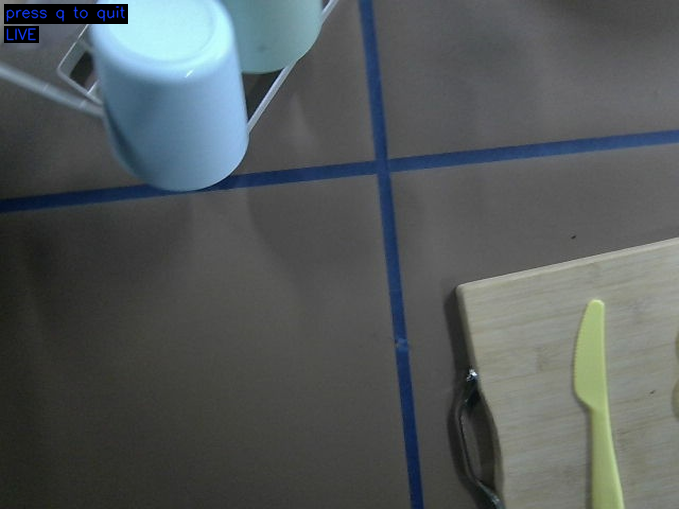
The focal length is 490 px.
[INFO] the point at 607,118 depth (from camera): 36.0 cm.
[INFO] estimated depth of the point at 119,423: 36.6 cm.
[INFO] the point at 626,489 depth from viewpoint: 36.9 cm.
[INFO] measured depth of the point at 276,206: 36.0 cm.
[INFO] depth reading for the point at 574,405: 36.2 cm.
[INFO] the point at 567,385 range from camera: 36.1 cm.
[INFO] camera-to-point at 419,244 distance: 36.3 cm.
